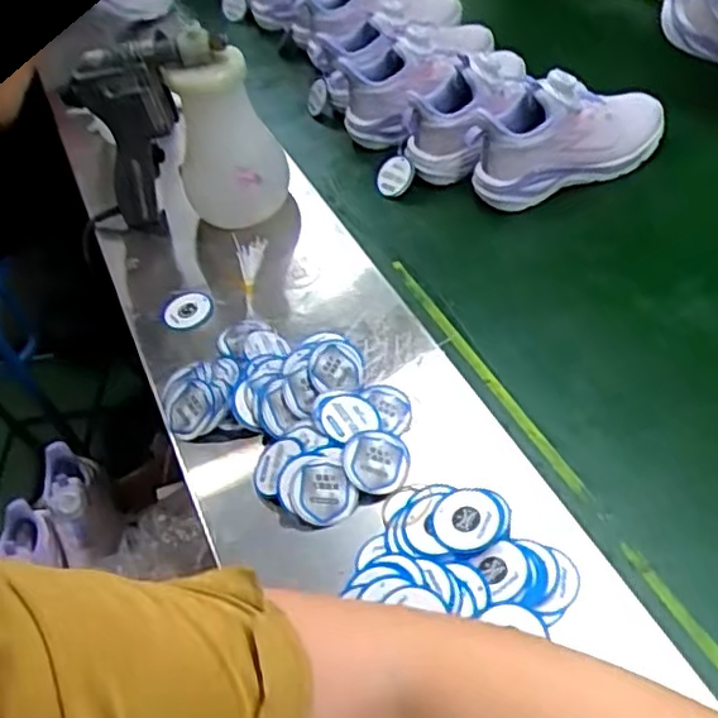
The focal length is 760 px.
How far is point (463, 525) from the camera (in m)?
0.52
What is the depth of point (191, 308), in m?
0.70
